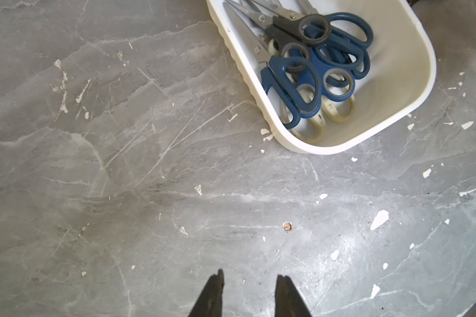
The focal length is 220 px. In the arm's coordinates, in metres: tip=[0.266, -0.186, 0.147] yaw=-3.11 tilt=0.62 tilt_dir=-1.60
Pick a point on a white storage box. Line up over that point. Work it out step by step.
White storage box: pixel (397, 84)
Where the gripper would land: (240, 237)
Gap right in the image ≈ 0.160 m
Gap up in the image ≈ 0.144 m
Image right, in the arm's axes = (cos(yaw), sin(yaw)) = (cos(-3.11), sin(-3.11)) = (-1.000, -0.032)
Image up, in the arm's axes = (-sin(yaw), cos(yaw)) = (0.032, -1.000)
Move = gap right · image right + gap up · image up = 0.160 · (-1.000, -0.032) + 0.144 · (0.032, -1.000) = (-0.155, -0.149) m
Goal = tip + move = (0.266, -0.186) + (-0.155, -0.149) = (0.111, -0.335) m
Distance to move = √((-0.155)² + (-0.149)²) = 0.215 m
Lined up already (within 0.02 m)? 0.215 ≥ 0.02, so no
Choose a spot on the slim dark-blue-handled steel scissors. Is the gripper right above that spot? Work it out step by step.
Slim dark-blue-handled steel scissors: pixel (274, 76)
Where the gripper would land: (240, 237)
Gap right in the image ≈ 0.035 m
Gap up in the image ≈ 0.158 m
Image right, in the arm's axes = (cos(yaw), sin(yaw)) = (cos(-3.11), sin(-3.11)) = (-1.000, -0.032)
Image up, in the arm's axes = (-sin(yaw), cos(yaw)) = (0.032, -1.000)
Move = gap right · image right + gap up · image up = 0.035 · (-1.000, -0.032) + 0.158 · (0.032, -1.000) = (-0.030, -0.159) m
Goal = tip + move = (0.266, -0.186) + (-0.030, -0.159) = (0.236, -0.345) m
Distance to move = √((-0.030)² + (-0.159)²) = 0.162 m
Lined up (within 0.02 m)? 0.162 ≥ 0.02, so no
